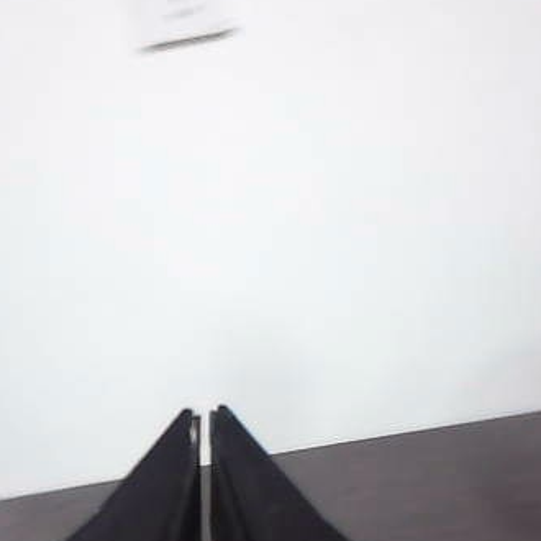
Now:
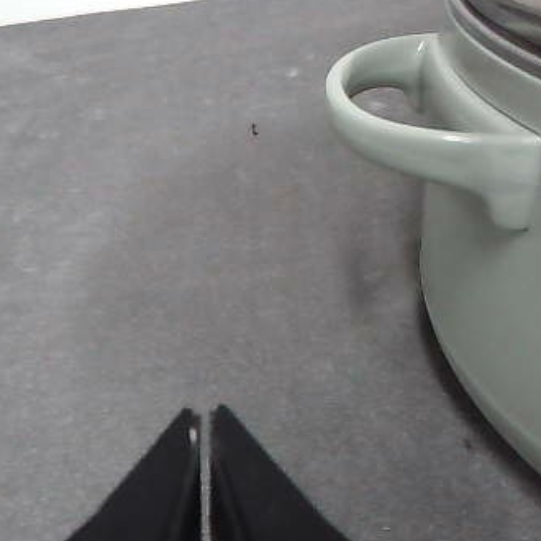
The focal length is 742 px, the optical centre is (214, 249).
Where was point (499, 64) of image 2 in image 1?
out of view
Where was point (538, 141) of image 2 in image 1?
out of view
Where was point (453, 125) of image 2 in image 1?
out of view
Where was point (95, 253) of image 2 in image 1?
out of view
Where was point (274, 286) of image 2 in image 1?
out of view
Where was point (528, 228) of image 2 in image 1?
out of view
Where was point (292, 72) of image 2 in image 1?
out of view
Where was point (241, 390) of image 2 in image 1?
out of view
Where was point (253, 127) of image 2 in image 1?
out of view
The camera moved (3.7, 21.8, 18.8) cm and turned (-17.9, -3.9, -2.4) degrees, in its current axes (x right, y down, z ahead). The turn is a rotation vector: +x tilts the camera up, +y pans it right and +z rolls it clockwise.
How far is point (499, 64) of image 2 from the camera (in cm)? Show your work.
In image 1: out of view, so can't triangulate
Estimated depth ≈ 17.3 cm
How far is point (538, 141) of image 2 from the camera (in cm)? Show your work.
In image 1: out of view, so can't triangulate
Estimated depth ≈ 16.6 cm
